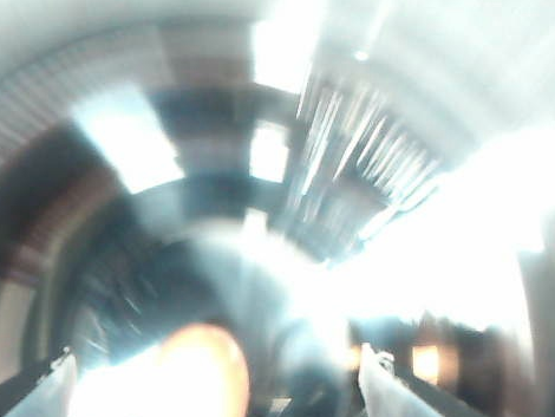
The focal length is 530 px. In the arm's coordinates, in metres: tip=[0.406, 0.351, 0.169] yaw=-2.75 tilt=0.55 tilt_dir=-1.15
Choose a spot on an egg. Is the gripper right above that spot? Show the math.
Egg: at (194, 397)
Spot straight below the gripper: (230, 361)
Offset right in the picture ~ -0.017 m
Offset up in the picture ~ -0.018 m
Picture right, in the arm's axes = (cos(yaw), sin(yaw)) = (cos(-2.75), sin(-2.75)) = (-0.924, -0.382)
Picture up, in the arm's axes = (-sin(yaw), cos(yaw)) = (0.382, -0.924)
Move = offset right * picture right + offset up * picture up = -0.017 * (-0.924, -0.382) + (-0.018) * (0.382, -0.924) = (0.009, 0.023) m
Goal = tip + move = (0.406, 0.351) + (0.009, 0.023) = (0.415, 0.374) m
Distance to move = sqrt(0.009**2 + 0.023**2) = 0.025 m
Lined up (within 0.02 m)? 0.025 >= 0.02, so no
